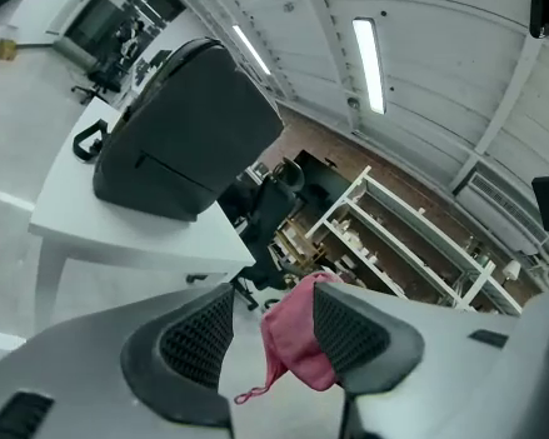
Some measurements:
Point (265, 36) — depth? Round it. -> 268 centimetres
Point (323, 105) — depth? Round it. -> 373 centimetres
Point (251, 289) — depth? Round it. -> 196 centimetres
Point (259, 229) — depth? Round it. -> 130 centimetres
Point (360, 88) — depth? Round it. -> 235 centimetres
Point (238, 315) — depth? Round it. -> 151 centimetres
